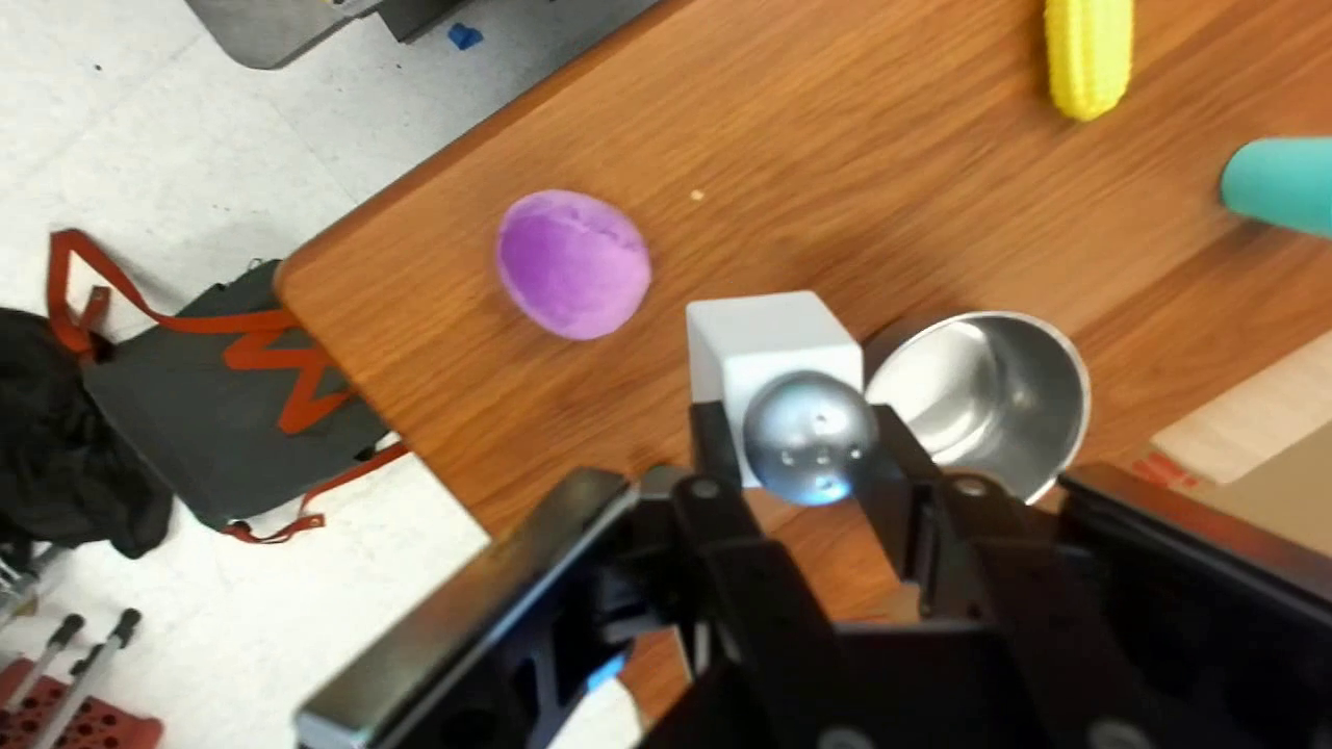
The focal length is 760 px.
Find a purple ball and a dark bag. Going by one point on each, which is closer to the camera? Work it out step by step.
Purple ball: at (575, 272), depth ≈ 30.6 cm
Dark bag: at (220, 388), depth ≈ 97.3 cm
Compare the depths: 30.6 < 97.3
Closer to the camera: purple ball
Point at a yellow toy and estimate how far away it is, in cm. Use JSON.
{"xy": [1084, 86], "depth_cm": 33.4}
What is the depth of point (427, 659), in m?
0.088
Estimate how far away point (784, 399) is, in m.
0.156
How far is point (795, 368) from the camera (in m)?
0.164
